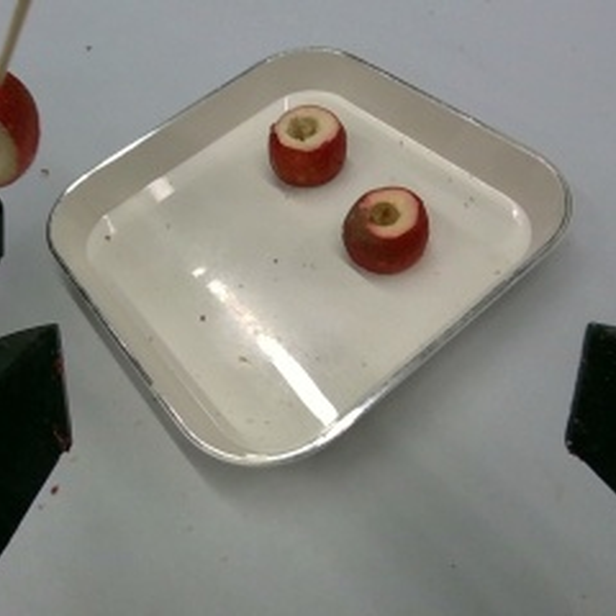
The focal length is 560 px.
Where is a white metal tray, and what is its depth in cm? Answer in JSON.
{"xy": [111, 209], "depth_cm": 23.7}
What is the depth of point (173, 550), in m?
0.16
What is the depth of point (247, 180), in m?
0.23
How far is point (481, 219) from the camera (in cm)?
20.0
